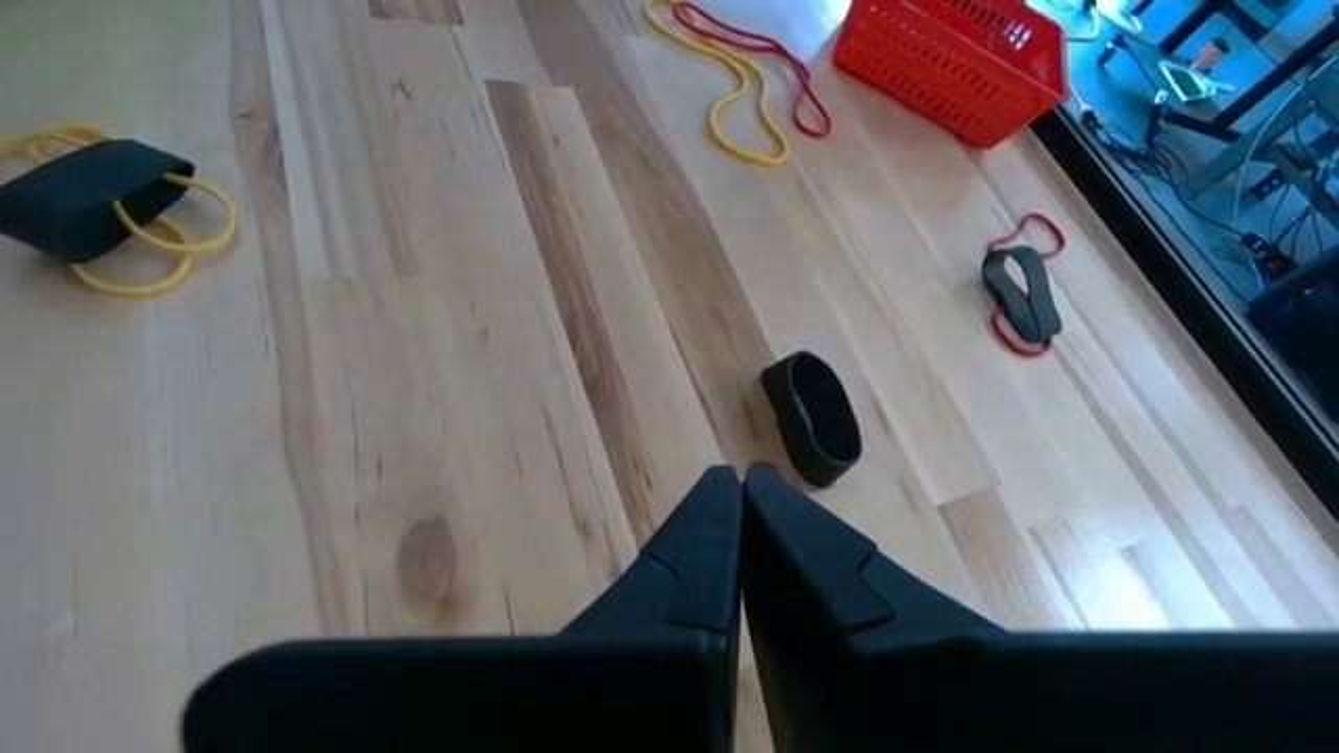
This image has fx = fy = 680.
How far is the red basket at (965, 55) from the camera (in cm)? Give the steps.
Real size ~ 14.0 cm
Opposite edges: (852, 74), (1065, 74)
Apparent size = 1065 - 852 = 213 px
Distance from the camera = focal length * real size / apparent size = 680 * 14.0 / 213 = 44.7 cm
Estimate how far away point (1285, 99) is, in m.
2.727
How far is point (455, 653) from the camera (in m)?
0.034
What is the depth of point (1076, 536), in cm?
30.3
